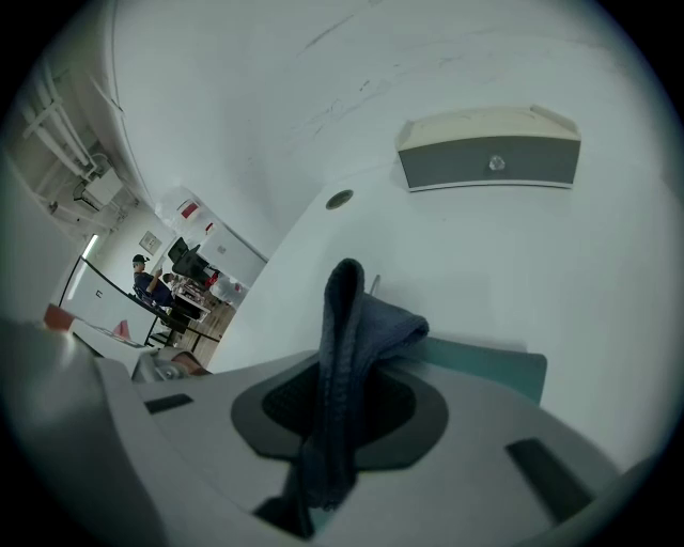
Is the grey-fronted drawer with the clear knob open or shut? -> Shut
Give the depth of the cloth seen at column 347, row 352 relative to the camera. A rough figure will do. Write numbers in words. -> eighty-three millimetres
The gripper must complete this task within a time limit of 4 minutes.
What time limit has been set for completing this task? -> 4 minutes
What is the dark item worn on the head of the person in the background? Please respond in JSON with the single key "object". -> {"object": "cap"}
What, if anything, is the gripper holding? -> The gripper is holding a dark blue cloth.
